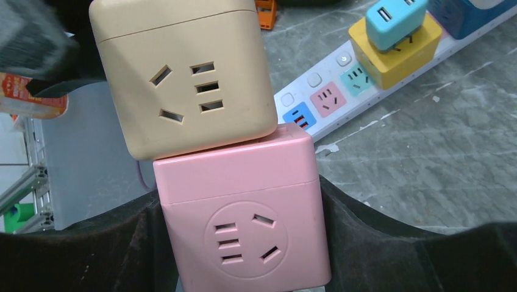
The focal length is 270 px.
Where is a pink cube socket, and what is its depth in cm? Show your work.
Position in the image: (239, 191)
Edge pixels: (168, 228), (321, 201)
Apparent span = √((321 − 168)² + (228 − 201)²) = 155 px
Physical span ≈ 5.8 cm
Depth = focal length × physical span ÷ apparent span = 270 × 5.8 ÷ 155 = 10.1 cm
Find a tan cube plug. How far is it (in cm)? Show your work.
Position in the image: (180, 47)
Edge pixels: (109, 83), (264, 50)
Apparent span = √((264 − 109)² + (83 − 50)²) = 158 px
Physical span ≈ 5.4 cm
Depth = focal length × physical span ÷ apparent span = 270 × 5.4 ÷ 158 = 9.2 cm
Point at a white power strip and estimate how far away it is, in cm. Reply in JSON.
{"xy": [320, 79], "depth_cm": 32.5}
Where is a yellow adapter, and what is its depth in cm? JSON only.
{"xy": [390, 66], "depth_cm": 23.8}
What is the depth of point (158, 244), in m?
0.092
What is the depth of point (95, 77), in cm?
16.5
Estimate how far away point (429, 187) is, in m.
0.287
